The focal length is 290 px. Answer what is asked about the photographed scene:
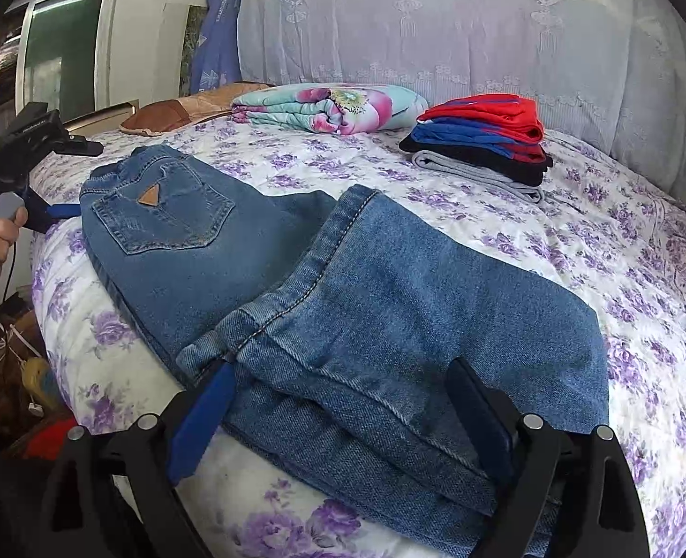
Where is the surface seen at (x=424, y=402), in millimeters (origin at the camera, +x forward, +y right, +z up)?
(97, 30, -46)

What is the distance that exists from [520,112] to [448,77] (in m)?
0.460

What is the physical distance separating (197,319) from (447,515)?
0.135 m

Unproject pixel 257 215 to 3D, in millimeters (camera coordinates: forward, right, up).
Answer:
(214, -66, 50)

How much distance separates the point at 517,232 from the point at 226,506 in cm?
35.6

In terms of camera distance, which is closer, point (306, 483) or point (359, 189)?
point (306, 483)

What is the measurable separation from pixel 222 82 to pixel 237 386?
162.1 centimetres

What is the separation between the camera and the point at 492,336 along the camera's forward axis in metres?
0.117

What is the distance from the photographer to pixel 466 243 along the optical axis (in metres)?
0.246

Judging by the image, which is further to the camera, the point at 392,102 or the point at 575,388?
the point at 392,102

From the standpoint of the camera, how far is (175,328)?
0.121 meters

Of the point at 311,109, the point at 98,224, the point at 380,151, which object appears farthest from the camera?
the point at 311,109

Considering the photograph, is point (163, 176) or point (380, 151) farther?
point (380, 151)

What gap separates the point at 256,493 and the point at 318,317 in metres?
0.076

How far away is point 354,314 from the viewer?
0.123 meters

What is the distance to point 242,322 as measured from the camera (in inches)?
4.36

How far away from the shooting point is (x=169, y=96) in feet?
4.259

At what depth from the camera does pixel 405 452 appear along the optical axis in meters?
0.083

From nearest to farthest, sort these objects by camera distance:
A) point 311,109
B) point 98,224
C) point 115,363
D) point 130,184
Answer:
point 115,363 < point 98,224 < point 130,184 < point 311,109

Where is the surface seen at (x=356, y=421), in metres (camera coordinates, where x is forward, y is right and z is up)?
(0.090, 0.005, -0.049)

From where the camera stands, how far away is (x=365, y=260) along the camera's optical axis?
136 millimetres

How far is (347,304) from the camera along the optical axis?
125mm

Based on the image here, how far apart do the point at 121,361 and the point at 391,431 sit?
5.31 inches
